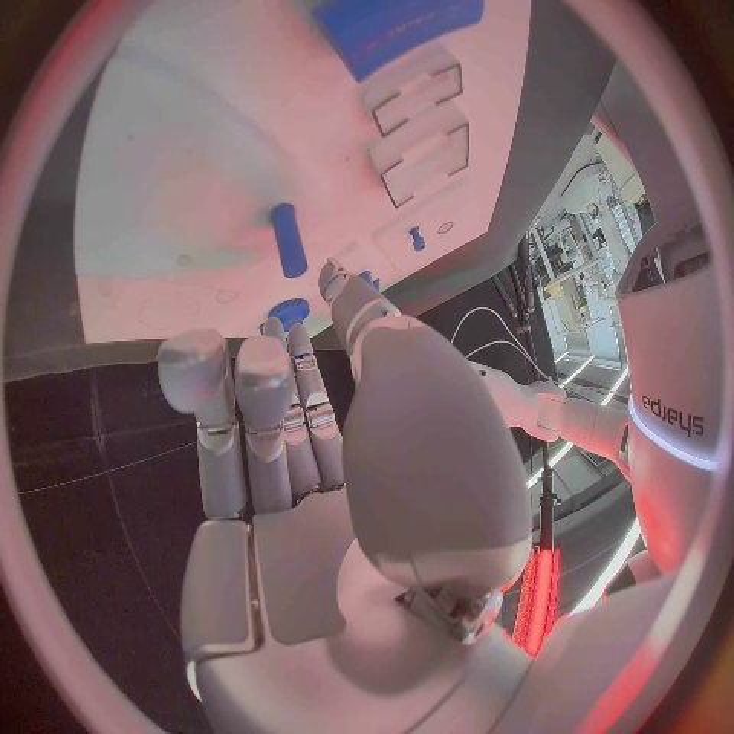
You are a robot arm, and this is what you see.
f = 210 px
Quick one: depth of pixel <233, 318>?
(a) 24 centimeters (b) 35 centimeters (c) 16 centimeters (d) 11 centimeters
a
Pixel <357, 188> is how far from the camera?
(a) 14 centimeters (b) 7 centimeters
a
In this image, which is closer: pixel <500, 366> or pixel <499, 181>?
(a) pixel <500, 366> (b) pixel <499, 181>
b
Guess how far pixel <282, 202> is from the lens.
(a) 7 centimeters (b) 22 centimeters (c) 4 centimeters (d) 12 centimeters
d
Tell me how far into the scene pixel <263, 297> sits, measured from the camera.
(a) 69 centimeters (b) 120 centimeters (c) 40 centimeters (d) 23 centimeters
d
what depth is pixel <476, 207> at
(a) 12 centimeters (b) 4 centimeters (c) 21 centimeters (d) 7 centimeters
c
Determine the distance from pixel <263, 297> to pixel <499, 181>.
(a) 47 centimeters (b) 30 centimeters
b
